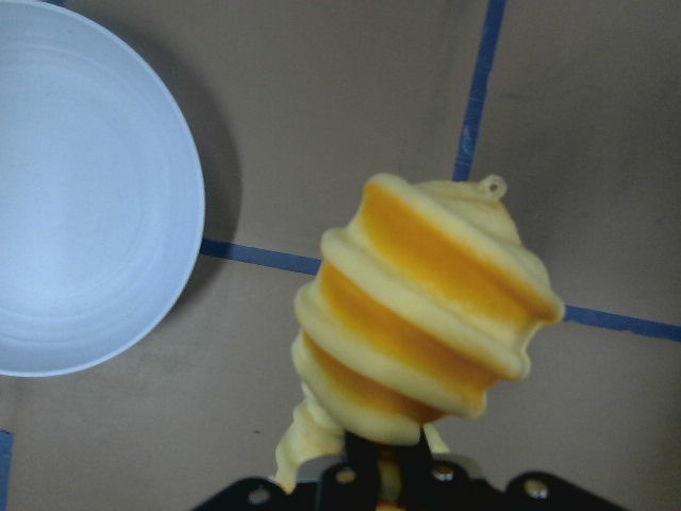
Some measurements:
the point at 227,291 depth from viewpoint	30.1 cm
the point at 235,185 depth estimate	29.2 cm
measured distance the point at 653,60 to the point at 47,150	35.8 cm
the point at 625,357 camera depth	31.3 cm
